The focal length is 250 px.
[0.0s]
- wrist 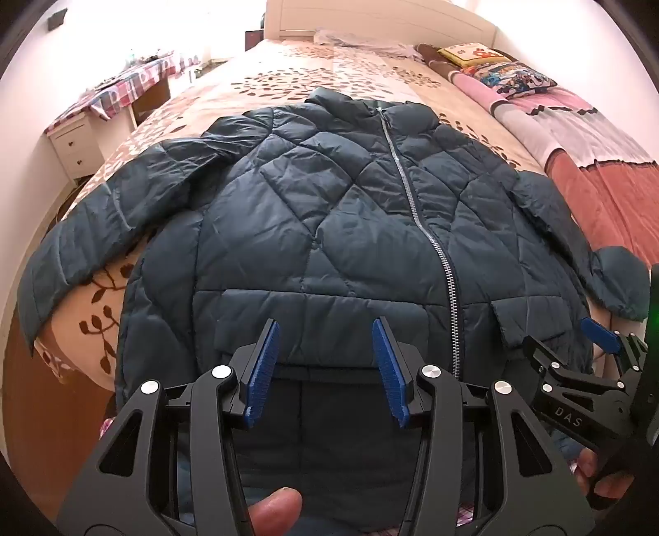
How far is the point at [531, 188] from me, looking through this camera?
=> 11.5 inches.
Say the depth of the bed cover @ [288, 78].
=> Roughly 22.1 inches.
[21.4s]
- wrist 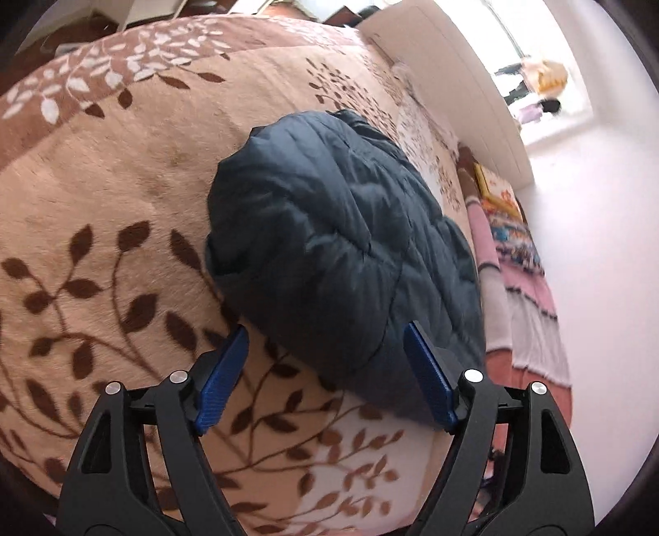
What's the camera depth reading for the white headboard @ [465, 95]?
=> I'd say 48.3 inches.
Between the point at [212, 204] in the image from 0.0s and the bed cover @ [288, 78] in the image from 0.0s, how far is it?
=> Around 22.9 inches.
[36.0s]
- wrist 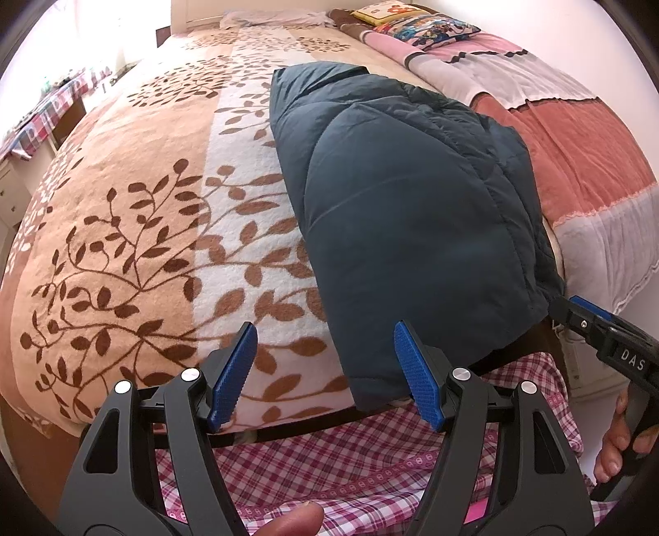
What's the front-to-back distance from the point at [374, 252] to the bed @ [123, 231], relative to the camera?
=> Approximately 2.7 inches.
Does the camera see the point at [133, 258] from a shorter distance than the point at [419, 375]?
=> no
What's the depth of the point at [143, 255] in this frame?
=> Somewhere near 7.9 inches.
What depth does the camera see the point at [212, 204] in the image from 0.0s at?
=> 8.5 inches from the camera.
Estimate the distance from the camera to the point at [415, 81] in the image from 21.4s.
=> Around 46.9 inches.
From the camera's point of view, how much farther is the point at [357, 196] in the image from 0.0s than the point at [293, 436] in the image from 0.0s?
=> It's 4.0 inches farther away.
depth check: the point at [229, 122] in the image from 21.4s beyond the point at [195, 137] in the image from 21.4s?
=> yes
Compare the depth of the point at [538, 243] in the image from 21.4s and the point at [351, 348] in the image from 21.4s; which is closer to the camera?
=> The point at [351, 348] in the image from 21.4s is closer to the camera.
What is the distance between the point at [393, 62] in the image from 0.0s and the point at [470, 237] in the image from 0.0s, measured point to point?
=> Somewhere around 46.4 inches.
